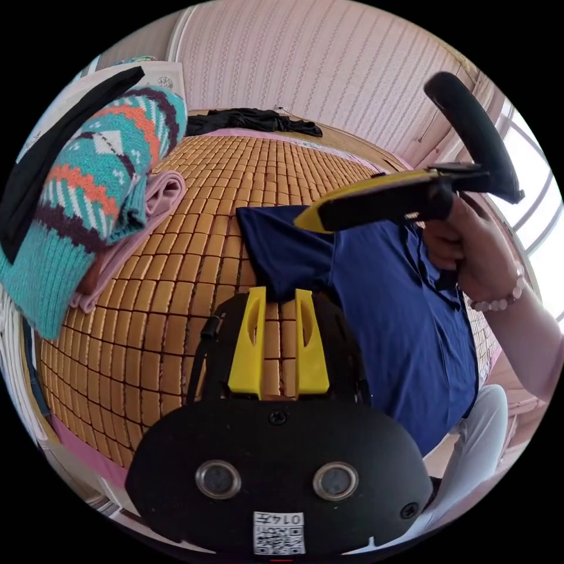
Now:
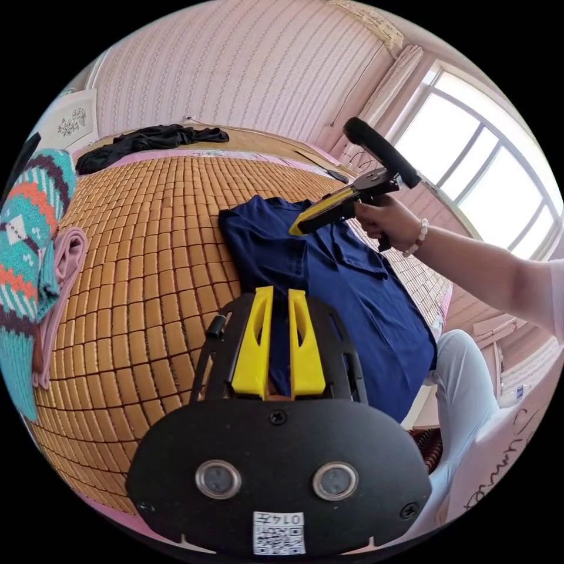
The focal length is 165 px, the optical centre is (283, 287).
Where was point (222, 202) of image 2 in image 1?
[323, 192]
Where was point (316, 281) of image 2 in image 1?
[401, 292]
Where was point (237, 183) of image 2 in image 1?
[335, 177]
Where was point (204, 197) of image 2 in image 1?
[306, 182]
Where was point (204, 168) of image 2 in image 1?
[303, 156]
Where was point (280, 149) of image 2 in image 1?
[370, 155]
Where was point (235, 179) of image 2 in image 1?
[333, 173]
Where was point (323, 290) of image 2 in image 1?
[407, 302]
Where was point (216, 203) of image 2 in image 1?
[317, 191]
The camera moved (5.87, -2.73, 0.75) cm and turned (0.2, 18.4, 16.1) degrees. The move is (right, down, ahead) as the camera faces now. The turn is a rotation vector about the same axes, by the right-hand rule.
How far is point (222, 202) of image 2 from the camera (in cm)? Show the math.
Match in image 1: (323, 192)
Lens distortion: too large to triangulate
Depth ≈ 33.3 cm
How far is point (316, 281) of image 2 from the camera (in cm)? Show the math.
Match in image 1: (401, 292)
Lens distortion: too large to triangulate
Depth ≈ 29.6 cm
